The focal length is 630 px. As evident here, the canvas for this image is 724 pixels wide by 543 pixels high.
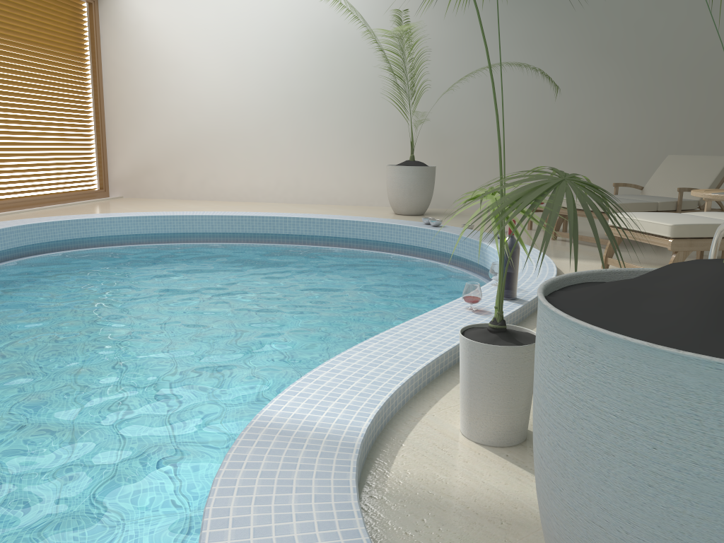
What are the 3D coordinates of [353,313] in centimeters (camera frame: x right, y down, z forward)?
(-6, 29, 436)

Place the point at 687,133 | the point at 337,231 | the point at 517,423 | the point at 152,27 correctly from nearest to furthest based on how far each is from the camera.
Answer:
the point at 517,423, the point at 337,231, the point at 687,133, the point at 152,27

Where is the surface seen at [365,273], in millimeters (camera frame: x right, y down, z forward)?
(29, 16, 5750)

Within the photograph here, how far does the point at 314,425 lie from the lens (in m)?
1.84

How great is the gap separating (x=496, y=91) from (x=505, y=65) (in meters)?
0.37

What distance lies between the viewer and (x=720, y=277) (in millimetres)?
973

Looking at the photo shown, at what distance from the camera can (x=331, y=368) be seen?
2316 mm

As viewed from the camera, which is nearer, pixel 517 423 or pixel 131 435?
pixel 517 423

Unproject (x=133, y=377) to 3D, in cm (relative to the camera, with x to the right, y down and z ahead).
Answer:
(-113, 52, 310)

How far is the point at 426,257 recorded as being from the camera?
658 centimetres

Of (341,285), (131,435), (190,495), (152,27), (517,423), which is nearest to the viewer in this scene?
(517,423)

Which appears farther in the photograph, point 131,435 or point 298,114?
point 298,114

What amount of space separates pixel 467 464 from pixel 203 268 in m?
4.44

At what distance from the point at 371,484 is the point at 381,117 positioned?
26.2ft

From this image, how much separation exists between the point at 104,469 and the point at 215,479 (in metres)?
0.91

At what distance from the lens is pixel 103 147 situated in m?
9.76

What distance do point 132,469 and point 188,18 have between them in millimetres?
8510

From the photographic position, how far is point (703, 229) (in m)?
4.14

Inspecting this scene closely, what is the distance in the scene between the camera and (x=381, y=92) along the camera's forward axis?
29.8 feet

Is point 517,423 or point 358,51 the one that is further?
point 358,51

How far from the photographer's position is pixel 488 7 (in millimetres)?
8651

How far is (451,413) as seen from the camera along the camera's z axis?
214 centimetres

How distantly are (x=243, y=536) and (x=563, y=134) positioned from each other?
334 inches
